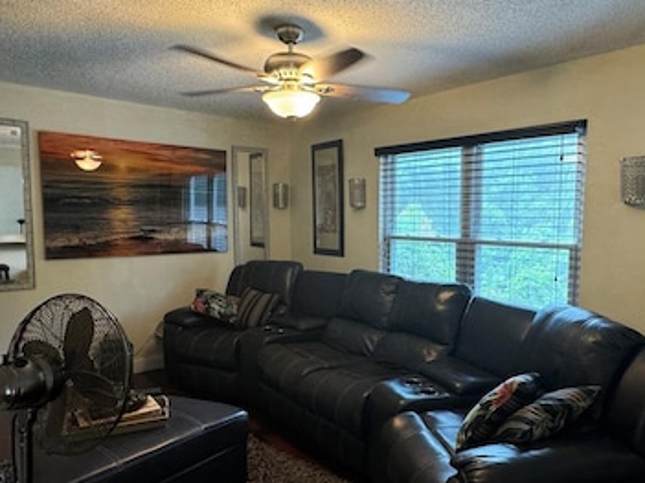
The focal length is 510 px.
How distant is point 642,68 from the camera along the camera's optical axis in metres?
2.49

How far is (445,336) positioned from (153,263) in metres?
2.76

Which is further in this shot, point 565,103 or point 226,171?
point 226,171

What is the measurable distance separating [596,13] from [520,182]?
1210mm

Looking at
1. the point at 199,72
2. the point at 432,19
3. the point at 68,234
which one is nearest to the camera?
the point at 432,19

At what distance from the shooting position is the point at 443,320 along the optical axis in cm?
300

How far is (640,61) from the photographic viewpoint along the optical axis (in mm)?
2492

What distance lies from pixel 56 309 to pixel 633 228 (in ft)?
8.58

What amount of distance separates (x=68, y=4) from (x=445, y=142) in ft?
7.67

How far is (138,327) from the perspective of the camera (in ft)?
15.0

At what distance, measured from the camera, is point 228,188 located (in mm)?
4973

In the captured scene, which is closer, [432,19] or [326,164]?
[432,19]

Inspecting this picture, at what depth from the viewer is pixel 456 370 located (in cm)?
266

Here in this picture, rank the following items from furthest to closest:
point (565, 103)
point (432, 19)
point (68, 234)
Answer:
point (68, 234)
point (565, 103)
point (432, 19)

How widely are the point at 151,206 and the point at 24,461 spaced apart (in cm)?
326

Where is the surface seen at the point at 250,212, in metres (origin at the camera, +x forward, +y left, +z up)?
(5.12, 0.66, 0.28)

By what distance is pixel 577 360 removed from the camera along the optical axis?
6.47 ft

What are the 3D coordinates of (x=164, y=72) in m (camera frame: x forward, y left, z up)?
(3.42, 0.97, 1.06)

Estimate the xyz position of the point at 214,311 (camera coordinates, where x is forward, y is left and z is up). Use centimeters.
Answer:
(416, 83, -56)

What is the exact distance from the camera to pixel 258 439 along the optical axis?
3127 millimetres

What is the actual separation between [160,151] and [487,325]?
10.4 ft

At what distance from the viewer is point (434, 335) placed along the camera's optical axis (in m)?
3.02

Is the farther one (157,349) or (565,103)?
(157,349)
